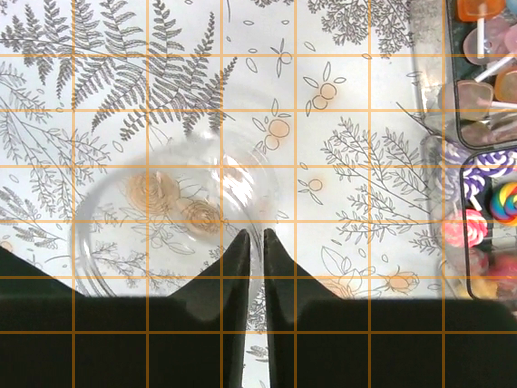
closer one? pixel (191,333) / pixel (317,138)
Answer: Pixel (191,333) is closer.
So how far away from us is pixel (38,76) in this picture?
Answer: The camera is 0.234m from pixel (38,76).
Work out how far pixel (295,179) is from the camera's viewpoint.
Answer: Pixel (295,179) sits about 0.231m away.
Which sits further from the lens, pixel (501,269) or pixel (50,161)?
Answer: Probably pixel (50,161).
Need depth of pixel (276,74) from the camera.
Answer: About 0.212m.
